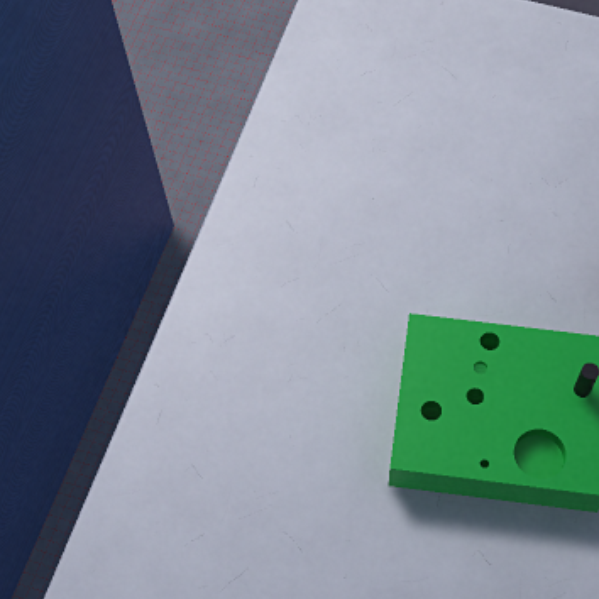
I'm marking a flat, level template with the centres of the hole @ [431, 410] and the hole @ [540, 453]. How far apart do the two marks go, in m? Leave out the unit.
0.08
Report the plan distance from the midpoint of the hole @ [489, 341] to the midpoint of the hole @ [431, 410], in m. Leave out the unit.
0.07
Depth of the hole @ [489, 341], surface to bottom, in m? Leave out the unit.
0.02
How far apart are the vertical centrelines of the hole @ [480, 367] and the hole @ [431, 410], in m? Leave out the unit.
0.05
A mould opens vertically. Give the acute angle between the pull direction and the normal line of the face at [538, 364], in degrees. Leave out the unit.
0
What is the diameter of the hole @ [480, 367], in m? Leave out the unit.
0.01
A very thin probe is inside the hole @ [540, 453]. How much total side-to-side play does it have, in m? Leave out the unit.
0.04
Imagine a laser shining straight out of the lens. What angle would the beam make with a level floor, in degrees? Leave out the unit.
63
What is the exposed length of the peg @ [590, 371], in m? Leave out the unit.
0.03
